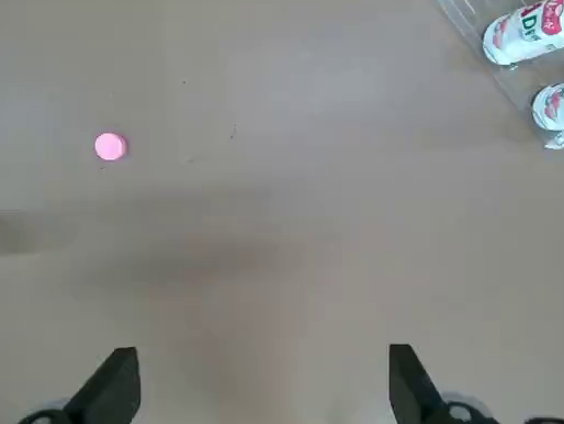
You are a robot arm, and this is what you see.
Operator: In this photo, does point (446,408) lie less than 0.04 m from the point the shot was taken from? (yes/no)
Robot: no
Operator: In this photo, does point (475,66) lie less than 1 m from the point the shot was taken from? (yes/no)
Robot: yes
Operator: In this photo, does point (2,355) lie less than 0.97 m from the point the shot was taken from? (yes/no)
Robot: yes
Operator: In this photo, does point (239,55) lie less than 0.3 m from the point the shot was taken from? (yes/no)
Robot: no
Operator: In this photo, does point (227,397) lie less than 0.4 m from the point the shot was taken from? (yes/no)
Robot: no
